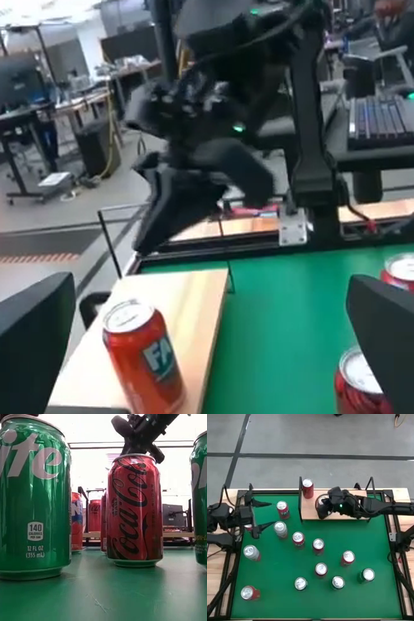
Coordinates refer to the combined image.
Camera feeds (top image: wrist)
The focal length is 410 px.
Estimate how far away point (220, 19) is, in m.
0.305
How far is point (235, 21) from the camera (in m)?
0.299
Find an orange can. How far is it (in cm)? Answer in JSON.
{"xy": [143, 356], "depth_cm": 40.2}
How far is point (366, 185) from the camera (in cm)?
201.7
